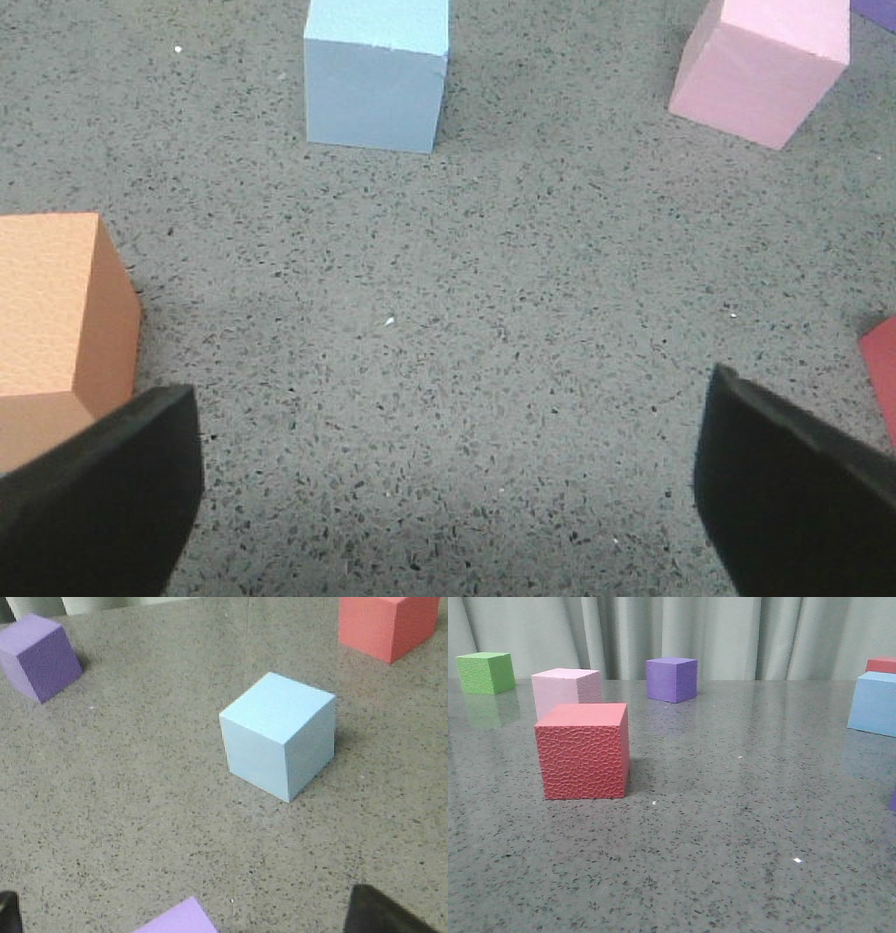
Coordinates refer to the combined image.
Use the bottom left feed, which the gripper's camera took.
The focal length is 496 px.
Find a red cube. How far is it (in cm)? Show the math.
Pixel: (388, 609)
Edges: (340, 597), (436, 623)
Apparent span = √((436 - 340)² + (623 - 597)²) = 99 px
Real span ≈ 9.2 cm
Depth = focal length × real span / apparent span = 496 × 9.2 / 99 = 46.1 cm
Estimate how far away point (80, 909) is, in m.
0.348
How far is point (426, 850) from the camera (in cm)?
32.5
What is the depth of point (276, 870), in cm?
33.8
